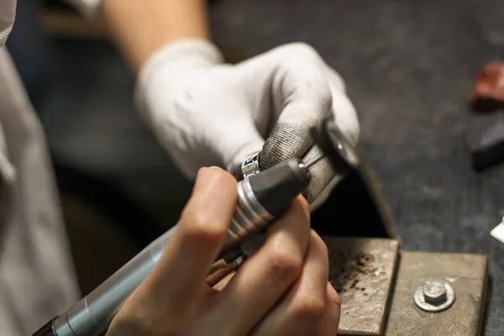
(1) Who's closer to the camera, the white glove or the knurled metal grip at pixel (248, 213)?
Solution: the knurled metal grip
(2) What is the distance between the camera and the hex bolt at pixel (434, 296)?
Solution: 17 in
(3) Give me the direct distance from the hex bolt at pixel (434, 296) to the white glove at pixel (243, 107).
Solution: 6 in
